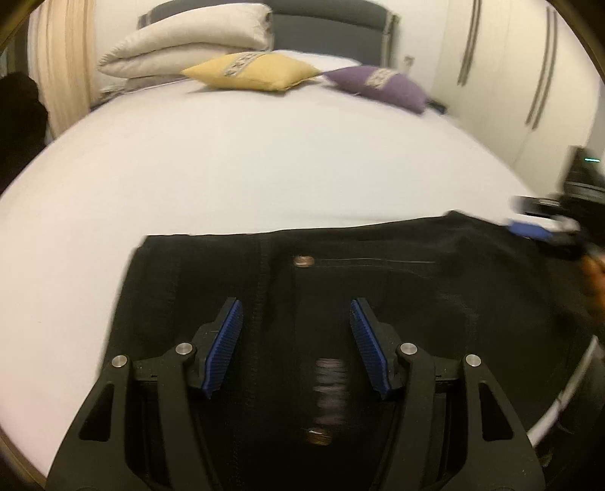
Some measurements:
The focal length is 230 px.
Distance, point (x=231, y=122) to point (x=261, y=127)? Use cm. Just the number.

7.5

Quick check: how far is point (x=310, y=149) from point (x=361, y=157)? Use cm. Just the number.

8.3

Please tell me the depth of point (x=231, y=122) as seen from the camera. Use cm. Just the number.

43.8

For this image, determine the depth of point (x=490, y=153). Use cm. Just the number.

59.2

